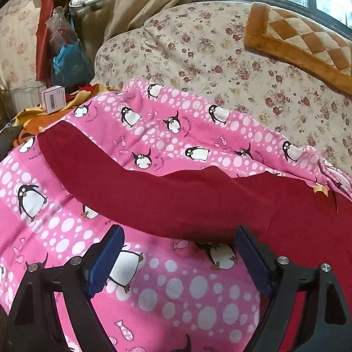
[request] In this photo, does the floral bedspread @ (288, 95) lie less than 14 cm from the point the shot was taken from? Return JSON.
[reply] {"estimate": false}
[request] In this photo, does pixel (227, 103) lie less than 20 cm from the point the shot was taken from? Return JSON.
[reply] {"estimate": false}
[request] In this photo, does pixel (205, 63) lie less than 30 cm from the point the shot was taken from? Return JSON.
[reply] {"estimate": false}
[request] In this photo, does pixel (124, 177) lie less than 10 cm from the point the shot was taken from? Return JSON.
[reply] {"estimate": false}
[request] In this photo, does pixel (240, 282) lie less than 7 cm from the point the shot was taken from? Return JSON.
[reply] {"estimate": false}
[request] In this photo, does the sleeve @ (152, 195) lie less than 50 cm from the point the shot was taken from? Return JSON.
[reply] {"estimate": true}
